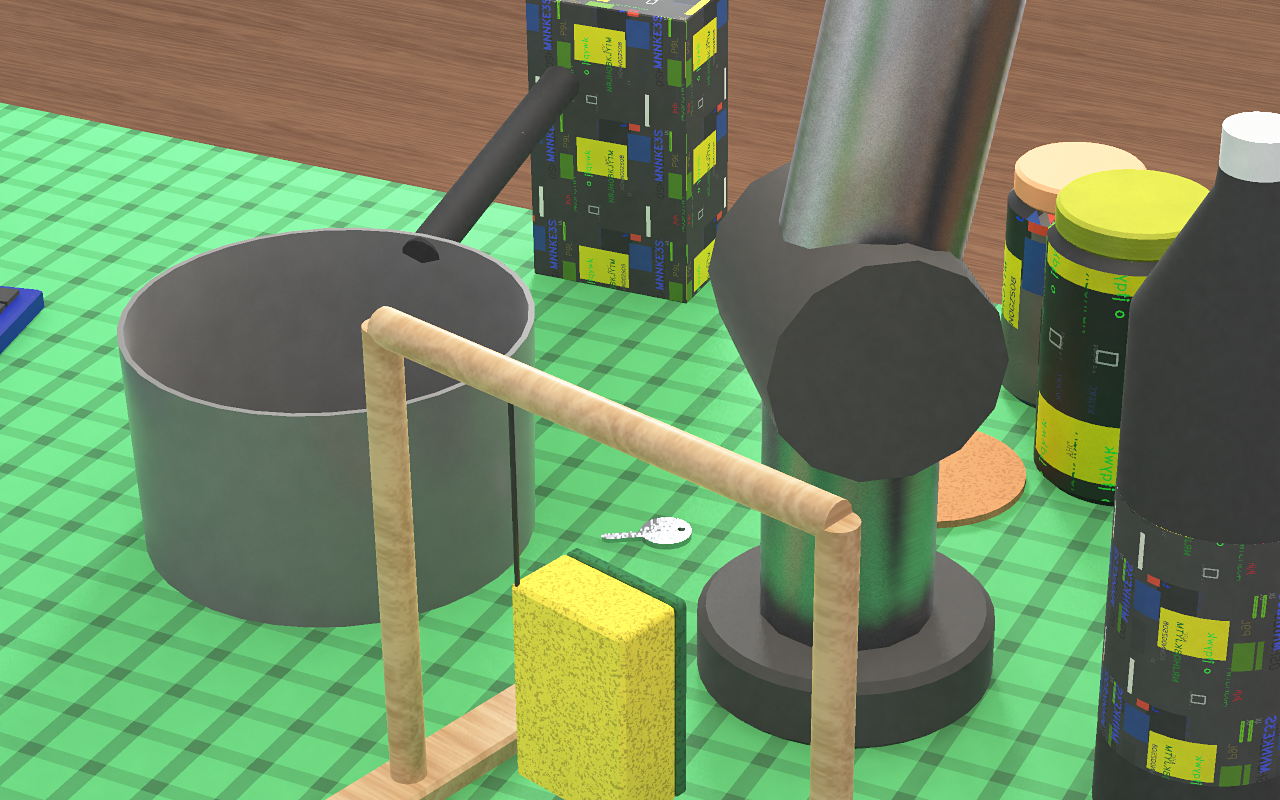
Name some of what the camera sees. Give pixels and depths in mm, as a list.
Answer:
- key (657, 534): 1419 mm
- sponge (599, 682): 1115 mm

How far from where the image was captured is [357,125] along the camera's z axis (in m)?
3.61

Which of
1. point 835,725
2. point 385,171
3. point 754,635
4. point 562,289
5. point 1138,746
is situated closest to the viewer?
point 835,725

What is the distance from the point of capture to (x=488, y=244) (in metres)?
1.72

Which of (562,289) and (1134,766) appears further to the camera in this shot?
(562,289)

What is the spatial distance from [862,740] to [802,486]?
28.6 cm

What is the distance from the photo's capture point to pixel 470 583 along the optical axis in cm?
137.6

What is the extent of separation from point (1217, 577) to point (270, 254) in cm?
55.6

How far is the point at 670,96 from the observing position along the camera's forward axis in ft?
5.22

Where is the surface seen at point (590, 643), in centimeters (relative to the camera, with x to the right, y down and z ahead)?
(-1.9, 9.4, 111.0)

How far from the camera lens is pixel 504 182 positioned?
1.52 m

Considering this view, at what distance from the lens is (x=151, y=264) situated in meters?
1.70

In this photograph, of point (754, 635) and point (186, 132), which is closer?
point (754, 635)

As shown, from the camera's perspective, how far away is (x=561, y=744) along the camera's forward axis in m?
1.15

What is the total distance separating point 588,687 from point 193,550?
30.8cm

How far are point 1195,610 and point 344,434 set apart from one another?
39.7 centimetres

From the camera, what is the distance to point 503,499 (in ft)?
4.52

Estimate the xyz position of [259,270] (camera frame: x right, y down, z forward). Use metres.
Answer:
(-0.194, -0.066, 1.469)
